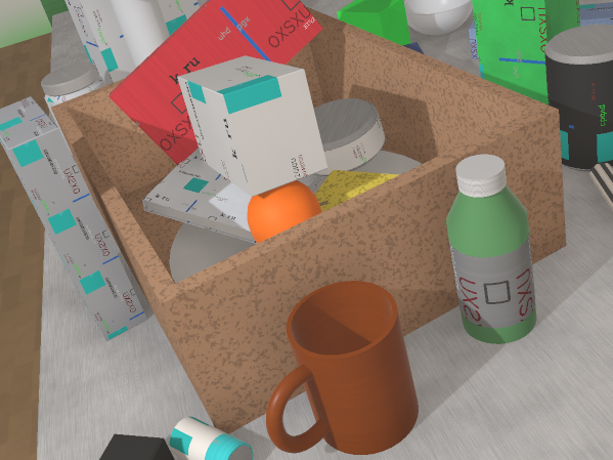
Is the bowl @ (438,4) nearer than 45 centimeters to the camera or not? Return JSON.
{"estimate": false}
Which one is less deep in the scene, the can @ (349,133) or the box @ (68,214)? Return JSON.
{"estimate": "box"}
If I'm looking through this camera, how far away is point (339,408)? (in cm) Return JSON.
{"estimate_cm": 44.2}
